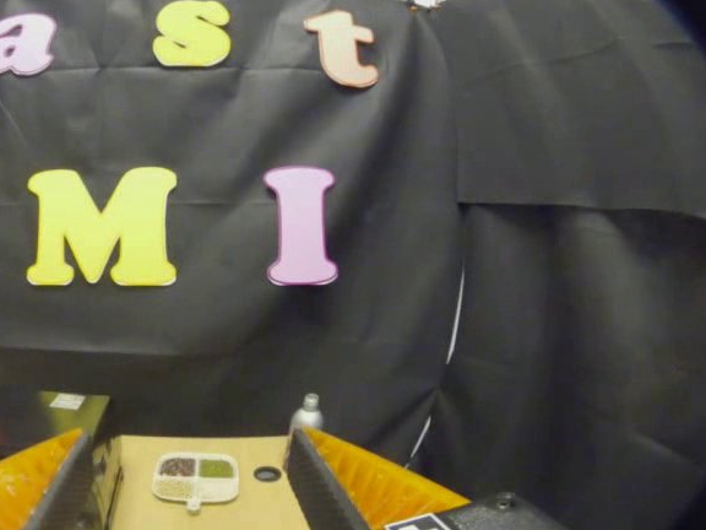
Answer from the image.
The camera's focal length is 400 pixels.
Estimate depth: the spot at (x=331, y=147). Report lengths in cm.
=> Estimated at 94.2 cm.
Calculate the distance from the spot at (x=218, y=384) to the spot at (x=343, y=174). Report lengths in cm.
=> I'd say 65.2 cm.
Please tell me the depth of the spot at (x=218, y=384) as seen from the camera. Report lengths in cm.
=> 86.5 cm or so.
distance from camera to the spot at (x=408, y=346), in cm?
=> 103.3 cm.
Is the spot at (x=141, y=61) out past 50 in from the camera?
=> No.
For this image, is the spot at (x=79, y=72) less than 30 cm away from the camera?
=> No.
